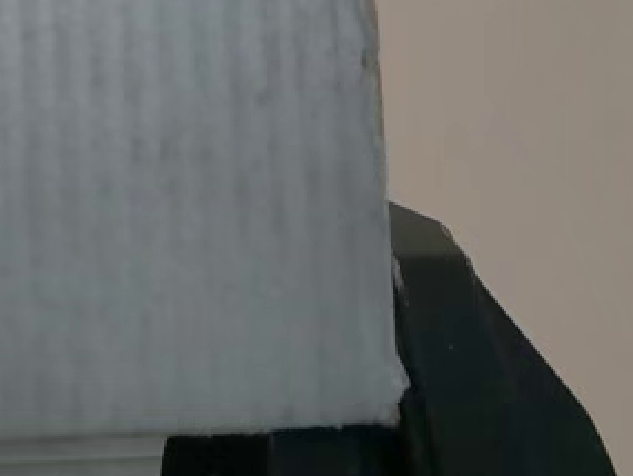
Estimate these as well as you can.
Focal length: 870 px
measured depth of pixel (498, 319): 72 millimetres
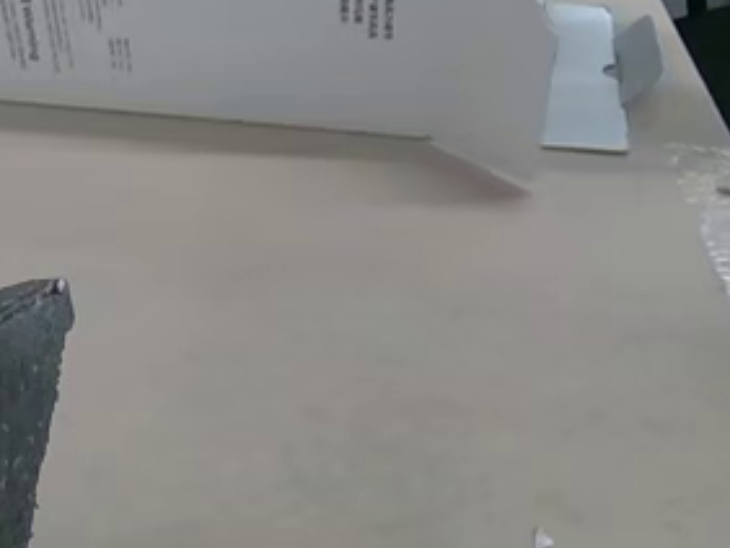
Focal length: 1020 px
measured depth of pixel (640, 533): 264 millimetres
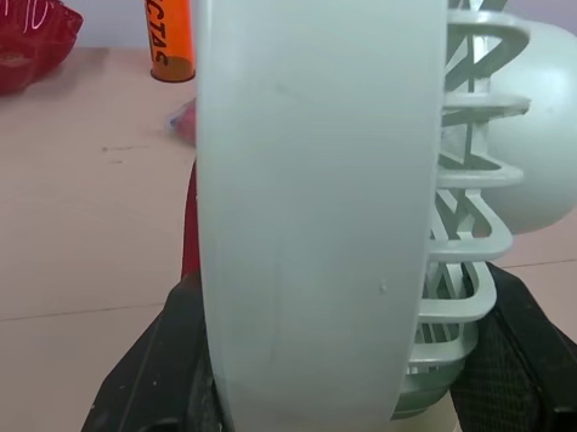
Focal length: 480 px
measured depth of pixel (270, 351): 60 millimetres
